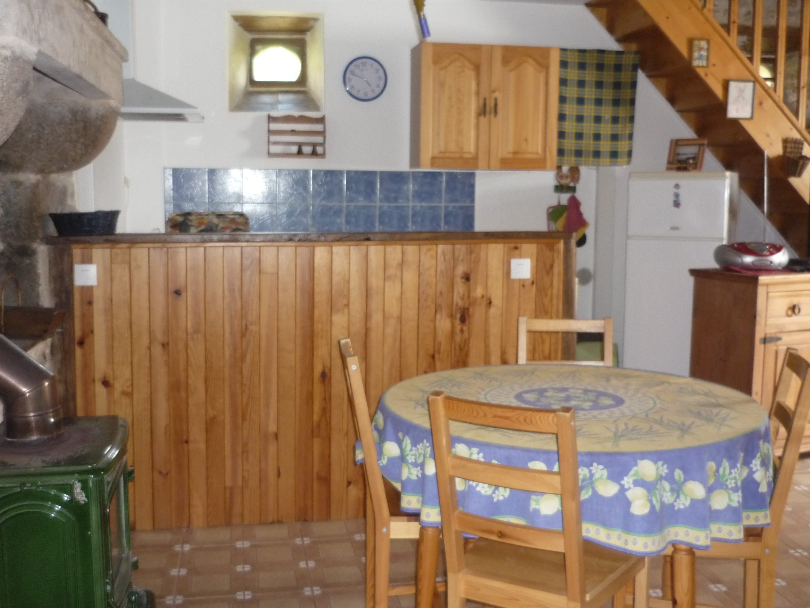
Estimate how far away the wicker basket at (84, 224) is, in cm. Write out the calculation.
Opposite edges: (49, 215), (119, 212)
True size ≈ 28.4 cm
Apparent size = √((119 − 49)² + (215 − 212)²) = 70 px
Focal length ≈ 890 px
Depth = focal length × true size / apparent size = 890 × 28.4 / 70 = 361.1 cm
